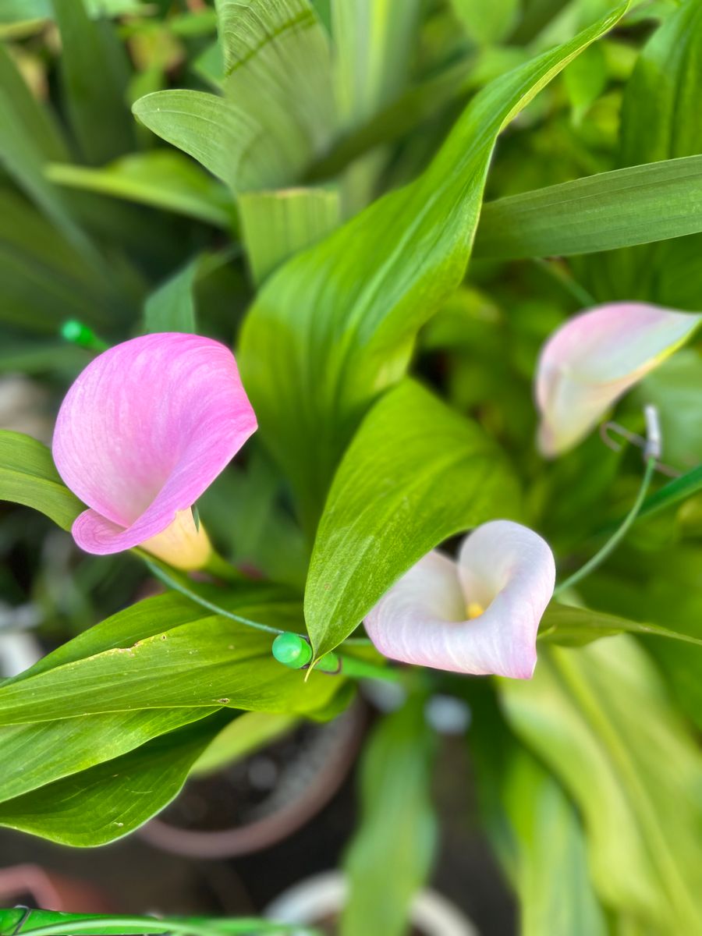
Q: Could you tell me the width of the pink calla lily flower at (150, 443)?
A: Approx. 6.6 cm
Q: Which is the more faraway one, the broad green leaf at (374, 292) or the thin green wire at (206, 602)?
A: The broad green leaf
